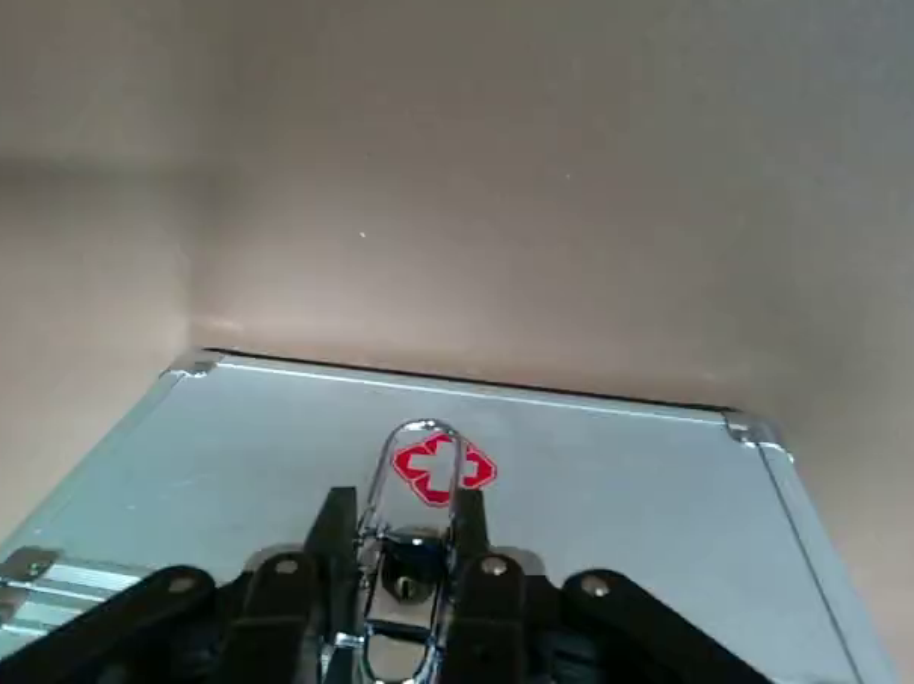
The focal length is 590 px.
- how far the red cross near (x=446, y=471) from gripper fingers
In centimeters, please.
= 3.8
- how far the chrome clasp near (x=405, y=553) from gripper fingers
In centimeters, please.
= 1.2
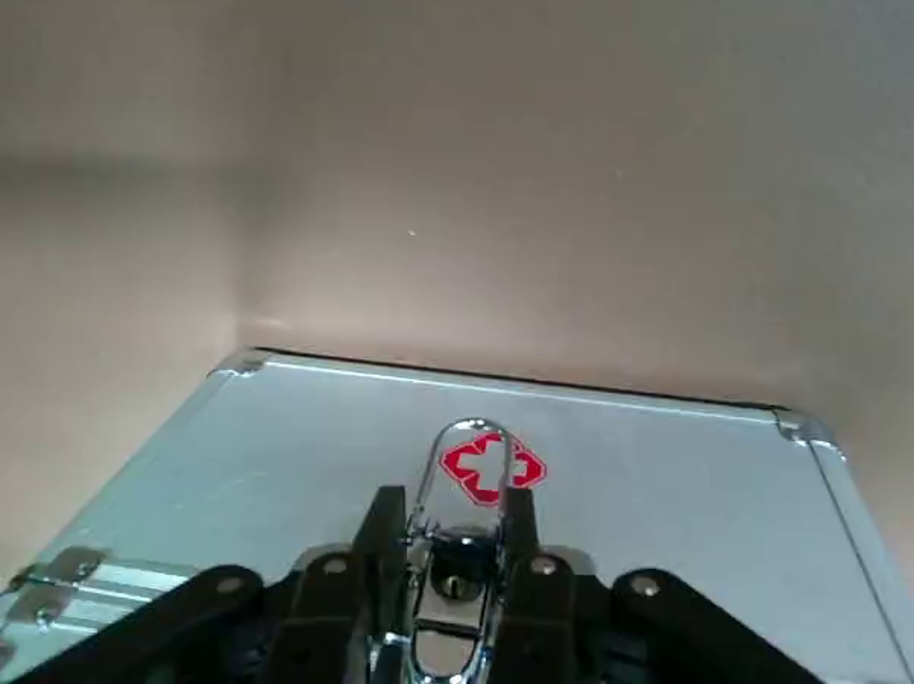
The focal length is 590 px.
- how far the chrome clasp near (x=450, y=640) from gripper fingers
In centimeters, please.
= 3.0
